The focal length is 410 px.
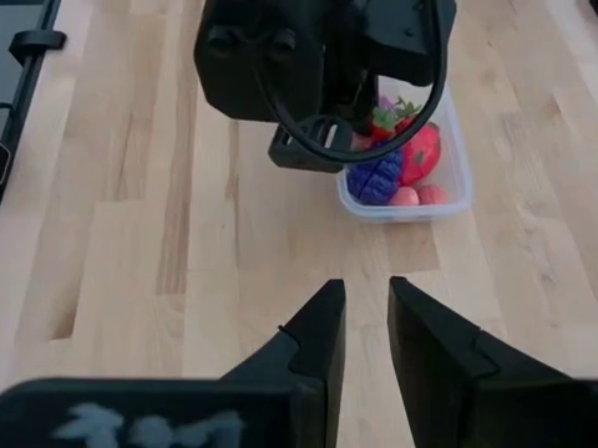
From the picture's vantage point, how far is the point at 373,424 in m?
0.312

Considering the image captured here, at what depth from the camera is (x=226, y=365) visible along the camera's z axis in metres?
0.336

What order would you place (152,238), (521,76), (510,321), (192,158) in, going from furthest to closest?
1. (521,76)
2. (192,158)
3. (152,238)
4. (510,321)

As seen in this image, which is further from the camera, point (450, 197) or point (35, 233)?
point (35, 233)

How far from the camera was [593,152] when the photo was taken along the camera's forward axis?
1.396ft

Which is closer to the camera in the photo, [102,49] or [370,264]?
[370,264]

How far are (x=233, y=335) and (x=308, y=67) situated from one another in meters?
0.243

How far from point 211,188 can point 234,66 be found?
0.795 feet

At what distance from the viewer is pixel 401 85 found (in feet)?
1.383

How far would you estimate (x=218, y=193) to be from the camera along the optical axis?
0.410 m

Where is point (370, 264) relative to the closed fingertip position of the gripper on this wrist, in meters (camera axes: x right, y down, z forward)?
(0.050, 0.019, 0.265)

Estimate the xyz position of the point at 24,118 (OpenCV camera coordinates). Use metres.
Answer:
(-0.301, -0.116, 0.458)

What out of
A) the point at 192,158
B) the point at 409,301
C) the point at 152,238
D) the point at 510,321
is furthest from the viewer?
the point at 192,158

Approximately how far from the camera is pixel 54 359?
34.2cm

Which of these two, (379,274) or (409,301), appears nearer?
(409,301)

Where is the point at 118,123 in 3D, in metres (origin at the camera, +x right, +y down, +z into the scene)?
(-0.197, -0.110, 0.453)

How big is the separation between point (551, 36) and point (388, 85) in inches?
10.85

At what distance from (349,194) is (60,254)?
0.274 meters

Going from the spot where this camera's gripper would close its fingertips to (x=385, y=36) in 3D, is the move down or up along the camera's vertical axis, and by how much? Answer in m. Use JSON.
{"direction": "up", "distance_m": 0.133}

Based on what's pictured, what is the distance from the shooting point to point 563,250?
0.374 metres

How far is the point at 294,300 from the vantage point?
1.178 feet

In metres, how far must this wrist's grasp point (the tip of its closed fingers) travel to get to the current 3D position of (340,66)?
0.197

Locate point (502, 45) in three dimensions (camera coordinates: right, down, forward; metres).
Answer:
(0.265, -0.232, 0.502)

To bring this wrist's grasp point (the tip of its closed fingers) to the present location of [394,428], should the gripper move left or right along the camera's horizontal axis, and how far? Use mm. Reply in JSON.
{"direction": "right", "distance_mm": 58}

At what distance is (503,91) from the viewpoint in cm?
46.7

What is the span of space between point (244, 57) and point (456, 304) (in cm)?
28.2

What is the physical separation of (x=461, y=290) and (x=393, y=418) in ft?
0.422
